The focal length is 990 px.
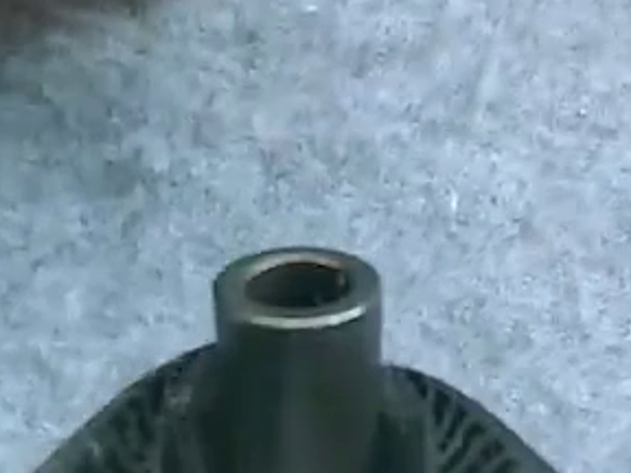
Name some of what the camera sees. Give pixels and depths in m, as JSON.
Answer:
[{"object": "black sleeve", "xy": [296, 336], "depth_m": 0.104}]

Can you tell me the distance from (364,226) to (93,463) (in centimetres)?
10.5

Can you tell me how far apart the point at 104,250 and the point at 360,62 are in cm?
6.4

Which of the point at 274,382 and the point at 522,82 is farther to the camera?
the point at 522,82

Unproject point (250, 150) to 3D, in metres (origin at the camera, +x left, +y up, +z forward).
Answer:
(0.013, 0.018, 0.204)

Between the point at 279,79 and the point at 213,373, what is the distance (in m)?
0.103

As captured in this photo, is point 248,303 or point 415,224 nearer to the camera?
point 248,303

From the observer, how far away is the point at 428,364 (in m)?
0.196

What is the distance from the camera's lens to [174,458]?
10.9 centimetres

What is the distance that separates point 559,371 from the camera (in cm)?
19.6

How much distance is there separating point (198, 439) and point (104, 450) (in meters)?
0.011

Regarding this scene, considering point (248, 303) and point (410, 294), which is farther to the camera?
point (410, 294)

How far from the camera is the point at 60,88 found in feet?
0.679

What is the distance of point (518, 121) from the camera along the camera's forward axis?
8.01 inches

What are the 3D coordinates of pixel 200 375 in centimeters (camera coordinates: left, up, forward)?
(1.3, -1.6, 11.7)

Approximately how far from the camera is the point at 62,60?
208mm

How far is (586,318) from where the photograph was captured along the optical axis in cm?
19.7

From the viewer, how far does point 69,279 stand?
20.1 cm
